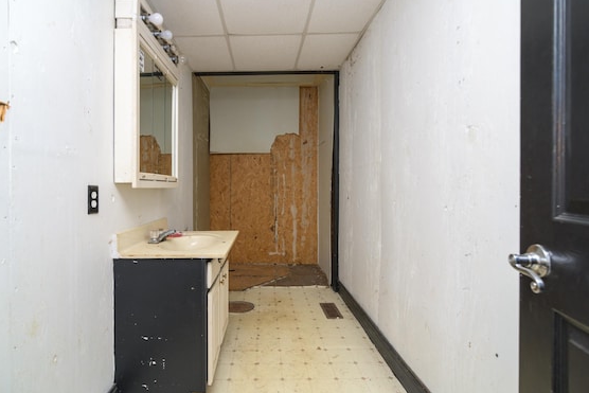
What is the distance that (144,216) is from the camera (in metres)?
1.90

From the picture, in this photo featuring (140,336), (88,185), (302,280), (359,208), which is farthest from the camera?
(302,280)

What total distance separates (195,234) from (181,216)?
607 mm

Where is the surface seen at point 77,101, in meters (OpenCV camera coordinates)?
(-0.93, -0.41, 1.21)

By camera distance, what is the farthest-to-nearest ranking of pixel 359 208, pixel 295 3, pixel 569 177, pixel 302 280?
pixel 302 280, pixel 359 208, pixel 295 3, pixel 569 177

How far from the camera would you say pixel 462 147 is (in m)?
1.28

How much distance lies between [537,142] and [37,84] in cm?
151

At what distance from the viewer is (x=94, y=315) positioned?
1.34 m

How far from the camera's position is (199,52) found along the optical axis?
2737 mm

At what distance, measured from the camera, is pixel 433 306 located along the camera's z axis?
149 centimetres

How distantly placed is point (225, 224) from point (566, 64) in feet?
14.0

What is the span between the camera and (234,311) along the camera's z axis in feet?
9.21

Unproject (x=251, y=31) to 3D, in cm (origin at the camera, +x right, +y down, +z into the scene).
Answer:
(-35, -134, 239)

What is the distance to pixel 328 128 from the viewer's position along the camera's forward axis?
3.84 metres

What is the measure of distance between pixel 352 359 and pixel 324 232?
7.06 ft

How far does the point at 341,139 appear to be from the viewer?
131 inches

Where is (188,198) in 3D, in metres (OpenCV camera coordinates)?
(-1.12, 0.02, 3.03)

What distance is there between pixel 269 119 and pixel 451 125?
3.45m

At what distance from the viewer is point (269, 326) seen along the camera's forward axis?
2.53 metres

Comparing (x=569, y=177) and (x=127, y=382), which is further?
(x=127, y=382)

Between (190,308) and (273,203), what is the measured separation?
309 centimetres

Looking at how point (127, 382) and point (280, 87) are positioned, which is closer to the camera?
point (127, 382)

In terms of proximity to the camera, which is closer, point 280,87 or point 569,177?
point 569,177
